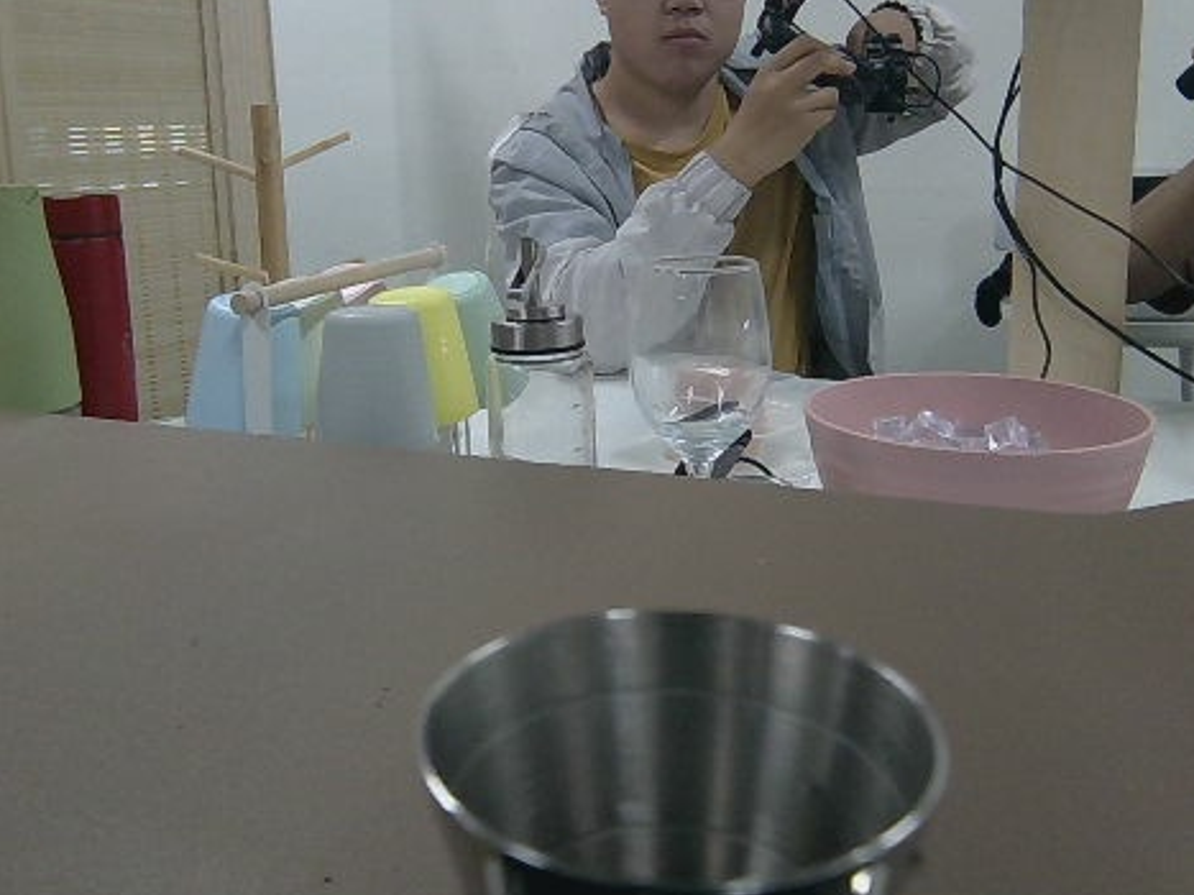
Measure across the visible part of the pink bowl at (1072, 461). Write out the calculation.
Actual size ≈ 17.7 cm
Opposite edges: (808, 425), (1146, 452)
Apparent size = √((1146 − 808)² + (452 − 425)²) = 339 px
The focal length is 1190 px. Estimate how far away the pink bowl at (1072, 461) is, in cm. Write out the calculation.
Distance from the camera = focal length × actual size ÷ apparent size = 1190 × 17.7 ÷ 339 = 62.1 cm
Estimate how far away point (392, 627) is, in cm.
40.5
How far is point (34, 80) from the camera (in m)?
1.597
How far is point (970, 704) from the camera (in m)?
0.343
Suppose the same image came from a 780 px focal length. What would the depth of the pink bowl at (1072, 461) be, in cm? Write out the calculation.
Distance from the camera = focal length × actual size ÷ apparent size = 780 × 17.7 ÷ 339 = 40.7 cm
